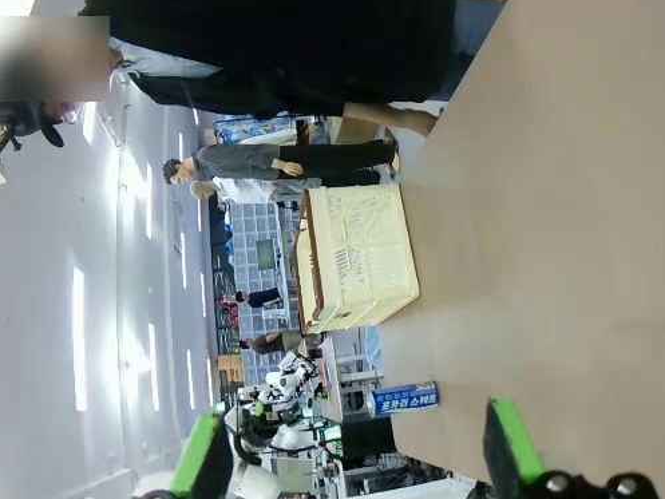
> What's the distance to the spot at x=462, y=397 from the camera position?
87.0 centimeters from the camera.
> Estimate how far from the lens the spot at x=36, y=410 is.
306.2 centimeters, roughly.
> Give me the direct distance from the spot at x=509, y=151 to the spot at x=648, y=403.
Approximately 37.4 centimeters.
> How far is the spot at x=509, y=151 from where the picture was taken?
The spot at x=509, y=151 sits about 62.1 centimeters away.
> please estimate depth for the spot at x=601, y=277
I'd say 44.4 centimeters.
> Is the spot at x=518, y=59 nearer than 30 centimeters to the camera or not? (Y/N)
N
